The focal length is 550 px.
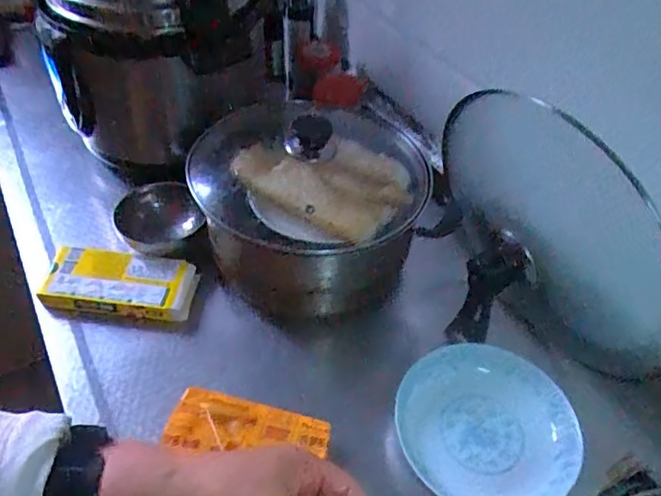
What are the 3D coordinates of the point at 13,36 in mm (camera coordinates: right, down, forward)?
(-618, -412, 1068)

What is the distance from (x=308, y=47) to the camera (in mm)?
854

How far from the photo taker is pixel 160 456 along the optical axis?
1.048 feet

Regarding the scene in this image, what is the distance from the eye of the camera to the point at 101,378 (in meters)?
0.578

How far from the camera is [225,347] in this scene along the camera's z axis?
1.999ft

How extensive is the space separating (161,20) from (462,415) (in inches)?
21.04

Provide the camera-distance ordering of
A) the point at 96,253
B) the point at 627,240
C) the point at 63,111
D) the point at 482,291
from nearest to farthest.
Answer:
the point at 627,240, the point at 482,291, the point at 96,253, the point at 63,111

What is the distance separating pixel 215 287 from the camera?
0.630 metres

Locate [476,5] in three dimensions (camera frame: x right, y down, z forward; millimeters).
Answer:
(254, -423, 956)

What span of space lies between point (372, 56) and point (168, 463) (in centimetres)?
72.6

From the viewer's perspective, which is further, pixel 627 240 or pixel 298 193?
pixel 298 193

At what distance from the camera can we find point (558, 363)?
55.2cm

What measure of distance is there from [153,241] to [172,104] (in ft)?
0.744

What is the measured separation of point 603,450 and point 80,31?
728mm

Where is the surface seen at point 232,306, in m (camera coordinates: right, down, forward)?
(-0.111, 0.066, 0.620)

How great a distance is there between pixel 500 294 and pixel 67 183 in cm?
62.8

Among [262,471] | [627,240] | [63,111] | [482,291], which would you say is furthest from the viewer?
[63,111]

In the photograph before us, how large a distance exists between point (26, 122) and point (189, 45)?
0.345 metres

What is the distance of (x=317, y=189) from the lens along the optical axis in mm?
583

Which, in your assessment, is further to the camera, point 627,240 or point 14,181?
point 14,181

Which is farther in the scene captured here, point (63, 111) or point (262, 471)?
point (63, 111)

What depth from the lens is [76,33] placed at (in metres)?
0.650

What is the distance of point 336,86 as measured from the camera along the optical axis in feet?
2.888
